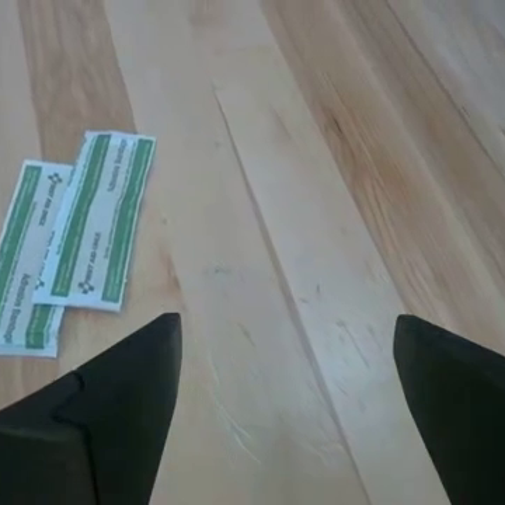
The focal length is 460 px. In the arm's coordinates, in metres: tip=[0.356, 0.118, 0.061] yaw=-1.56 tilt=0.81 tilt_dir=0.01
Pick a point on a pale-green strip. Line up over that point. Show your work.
Pale-green strip: at (13, 237)
Spot straight below the gripper: (273, 385)
Gap right in the image ≈ -0.112 m
Gap up in the image ≈ 0.061 m
Image right, in the arm's axes = (cos(yaw), sin(yaw)) = (cos(-1.56), sin(-1.56)) = (0.011, -1.000)
Image up, in the arm's axes = (-sin(yaw), cos(yaw)) = (1.000, 0.011)
Move = gap right × image right + gap up × image up = -0.112 × (0.011, -1.000) + 0.061 × (1.000, 0.011) = (0.060, 0.113) m
Target = tip + move = (0.356, 0.118) + (0.060, 0.113) = (0.416, 0.231) m
Distance to move = √(0.060² + 0.113²) = 0.128 m
Lined up before moving (within 0.02 m)? 0.128 ≥ 0.02, so no
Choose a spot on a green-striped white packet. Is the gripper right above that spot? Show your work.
Green-striped white packet: at (87, 258)
Spot straight below the gripper: (273, 385)
Gap right in the image ≈ -0.078 m
Gap up in the image ≈ 0.052 m
Image right, in the arm's axes = (cos(yaw), sin(yaw)) = (cos(-1.56), sin(-1.56)) = (0.011, -1.000)
Image up, in the arm's axes = (-sin(yaw), cos(yaw)) = (1.000, 0.011)
Move = gap right × image right + gap up × image up = -0.078 × (0.011, -1.000) + 0.052 × (1.000, 0.011) = (0.051, 0.079) m
Target = tip + move = (0.356, 0.118) + (0.051, 0.079) = (0.407, 0.197) m
Distance to move = √(0.051² + 0.079²) = 0.094 m
Lined up (within 0.02 m)? 0.094 ≥ 0.02, so no
